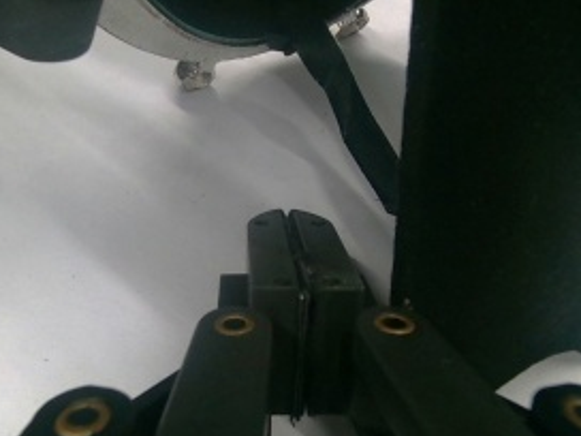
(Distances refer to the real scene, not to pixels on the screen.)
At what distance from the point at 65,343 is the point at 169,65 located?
0.317ft

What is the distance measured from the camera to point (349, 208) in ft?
0.417

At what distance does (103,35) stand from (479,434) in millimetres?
168

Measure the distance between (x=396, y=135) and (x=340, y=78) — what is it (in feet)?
0.086

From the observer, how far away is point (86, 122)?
139 mm

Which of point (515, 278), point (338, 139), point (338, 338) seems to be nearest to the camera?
point (338, 338)

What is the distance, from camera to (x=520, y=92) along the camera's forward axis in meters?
0.083

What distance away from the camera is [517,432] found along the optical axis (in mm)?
46

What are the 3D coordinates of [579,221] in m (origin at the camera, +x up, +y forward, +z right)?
(-0.001, 0.096, 0.056)

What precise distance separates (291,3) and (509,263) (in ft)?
0.273

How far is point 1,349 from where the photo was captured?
10.1 cm

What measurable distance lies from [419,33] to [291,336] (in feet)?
0.167

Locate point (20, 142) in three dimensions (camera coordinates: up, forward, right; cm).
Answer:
(2.3, 13.4, -8.2)

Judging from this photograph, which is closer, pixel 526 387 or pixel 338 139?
pixel 526 387

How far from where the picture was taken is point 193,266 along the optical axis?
116 mm

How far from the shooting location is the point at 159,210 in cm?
12.4

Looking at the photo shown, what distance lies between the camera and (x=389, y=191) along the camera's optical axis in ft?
0.411

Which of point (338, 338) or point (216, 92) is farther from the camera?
point (216, 92)

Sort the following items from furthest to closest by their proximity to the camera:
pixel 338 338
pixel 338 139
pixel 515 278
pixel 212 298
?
pixel 338 139 → pixel 212 298 → pixel 515 278 → pixel 338 338

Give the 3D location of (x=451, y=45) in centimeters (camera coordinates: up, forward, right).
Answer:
(2.7, 7.5, 2.5)

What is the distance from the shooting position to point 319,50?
4.95 inches

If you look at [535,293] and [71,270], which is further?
[71,270]
